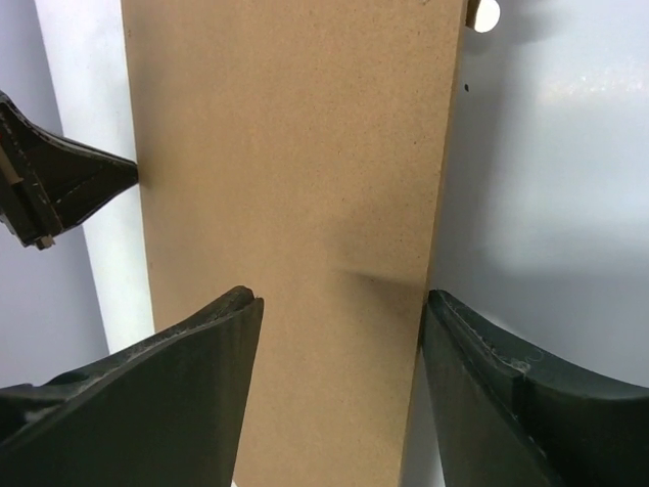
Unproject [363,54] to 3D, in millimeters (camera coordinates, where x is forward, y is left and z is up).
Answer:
(143, -13, 61)

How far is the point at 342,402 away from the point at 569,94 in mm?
148

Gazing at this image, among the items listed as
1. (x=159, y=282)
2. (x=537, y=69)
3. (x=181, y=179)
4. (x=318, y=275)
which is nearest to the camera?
(x=537, y=69)

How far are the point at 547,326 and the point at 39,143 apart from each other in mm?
311

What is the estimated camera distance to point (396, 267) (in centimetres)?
15.1

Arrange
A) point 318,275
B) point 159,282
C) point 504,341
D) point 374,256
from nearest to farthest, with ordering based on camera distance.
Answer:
point 504,341 < point 374,256 < point 318,275 < point 159,282

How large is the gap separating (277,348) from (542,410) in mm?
188

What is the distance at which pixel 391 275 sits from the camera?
0.506 ft

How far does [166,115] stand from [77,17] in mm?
212

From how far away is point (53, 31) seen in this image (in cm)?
48.1

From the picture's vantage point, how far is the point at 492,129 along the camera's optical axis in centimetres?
13.3

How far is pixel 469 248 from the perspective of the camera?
14.6 centimetres

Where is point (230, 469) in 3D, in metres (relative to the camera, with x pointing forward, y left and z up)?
(0.115, 0.024, -0.058)

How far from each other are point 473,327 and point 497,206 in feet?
0.168

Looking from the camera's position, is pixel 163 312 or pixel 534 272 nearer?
pixel 534 272

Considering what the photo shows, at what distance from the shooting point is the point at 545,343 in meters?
0.134

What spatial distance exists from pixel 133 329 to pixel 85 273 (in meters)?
0.169

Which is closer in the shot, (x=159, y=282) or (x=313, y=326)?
(x=313, y=326)

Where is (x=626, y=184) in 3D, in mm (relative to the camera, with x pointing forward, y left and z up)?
(110, -78, 15)

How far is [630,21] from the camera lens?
0.336 feet

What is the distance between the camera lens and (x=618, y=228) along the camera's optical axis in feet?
0.370

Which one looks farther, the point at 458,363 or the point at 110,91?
the point at 110,91

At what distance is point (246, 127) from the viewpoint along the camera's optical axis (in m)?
0.216
